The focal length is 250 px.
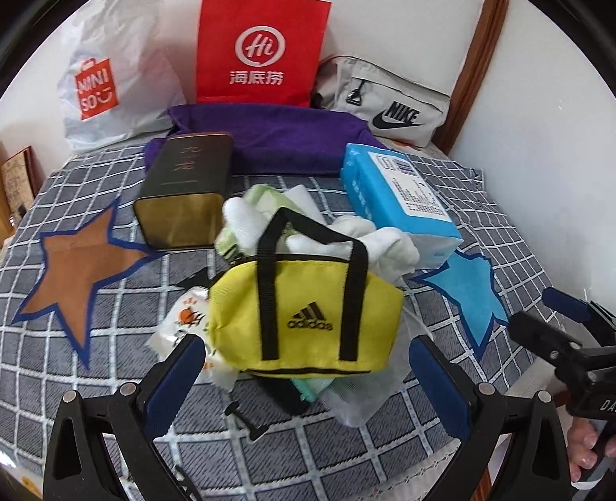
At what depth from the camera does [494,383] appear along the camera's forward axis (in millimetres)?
160

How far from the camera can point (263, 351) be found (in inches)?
5.14

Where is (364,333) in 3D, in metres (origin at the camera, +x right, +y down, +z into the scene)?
(0.031, 0.046, 0.128)

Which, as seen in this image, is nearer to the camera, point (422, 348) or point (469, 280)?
point (422, 348)

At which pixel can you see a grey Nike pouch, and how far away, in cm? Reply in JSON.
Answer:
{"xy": [391, 102], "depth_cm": 43.5}

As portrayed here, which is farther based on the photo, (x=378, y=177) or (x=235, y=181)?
(x=235, y=181)

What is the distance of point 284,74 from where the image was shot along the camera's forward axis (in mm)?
371

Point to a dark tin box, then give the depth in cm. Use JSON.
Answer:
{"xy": [185, 189], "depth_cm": 16.3}

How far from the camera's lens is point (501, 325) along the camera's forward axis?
21.4cm

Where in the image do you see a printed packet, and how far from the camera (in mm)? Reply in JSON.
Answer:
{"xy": [185, 321], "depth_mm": 150}

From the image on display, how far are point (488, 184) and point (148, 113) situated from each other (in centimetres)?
84.1

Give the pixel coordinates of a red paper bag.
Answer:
(260, 50)

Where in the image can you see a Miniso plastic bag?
[109,90]

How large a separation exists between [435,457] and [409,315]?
0.13 metres

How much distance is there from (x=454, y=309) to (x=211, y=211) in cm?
24.9

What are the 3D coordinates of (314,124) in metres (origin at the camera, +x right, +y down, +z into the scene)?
(0.012, -0.247, 0.432)

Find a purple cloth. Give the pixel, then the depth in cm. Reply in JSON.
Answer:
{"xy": [280, 138], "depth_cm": 37.0}

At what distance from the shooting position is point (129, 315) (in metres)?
0.15

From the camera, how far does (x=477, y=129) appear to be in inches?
21.75

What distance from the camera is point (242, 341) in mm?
128

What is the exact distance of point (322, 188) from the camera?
30.1cm

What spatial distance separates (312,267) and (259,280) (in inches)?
1.14

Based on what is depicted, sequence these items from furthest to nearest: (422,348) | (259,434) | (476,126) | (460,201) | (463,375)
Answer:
1. (476,126)
2. (460,201)
3. (259,434)
4. (422,348)
5. (463,375)
